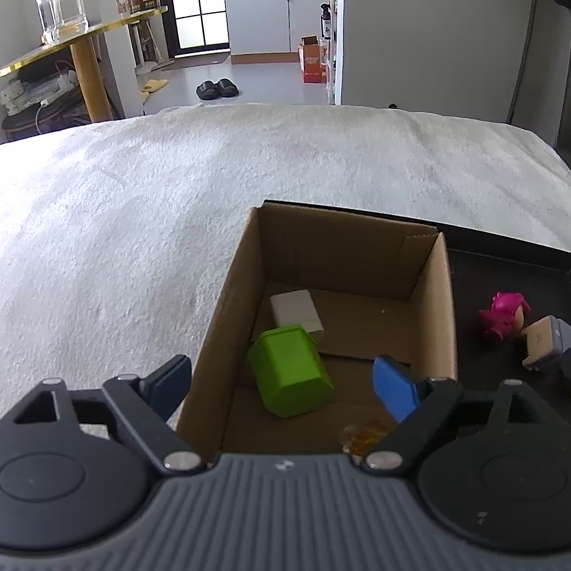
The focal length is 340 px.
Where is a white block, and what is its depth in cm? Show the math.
Position in the image: (295, 314)
Edge pixels: (277, 326), (315, 311)
Size in the image = √((315 − 277)² + (326 − 311)²) = 41 px
Real size ≈ 3.5 cm
Depth = focal length × real size / size in the image = 340 × 3.5 / 41 = 29.0 cm
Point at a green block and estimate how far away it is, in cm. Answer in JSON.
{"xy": [291, 370], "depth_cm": 22.4}
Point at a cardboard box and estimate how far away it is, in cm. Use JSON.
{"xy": [441, 303], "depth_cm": 22.1}
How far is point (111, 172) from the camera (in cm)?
53.1
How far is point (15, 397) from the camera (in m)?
0.263
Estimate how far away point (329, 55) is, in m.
1.600
